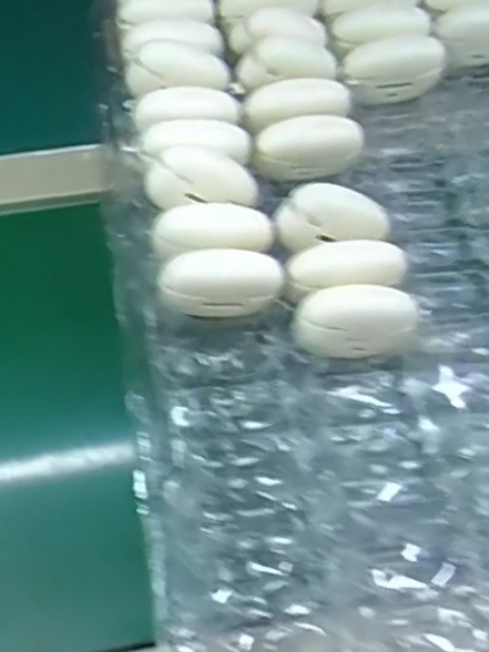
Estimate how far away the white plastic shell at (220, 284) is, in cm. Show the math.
Edge pixels: (157, 284), (284, 284)
True size ≈ 7.4 cm
Size in the image = 284 - 157 = 127 px
Focal length ≈ 680 px
Distance from the camera = focal length * true size / size in the image = 680 * 7.4 / 127 = 39.6 cm
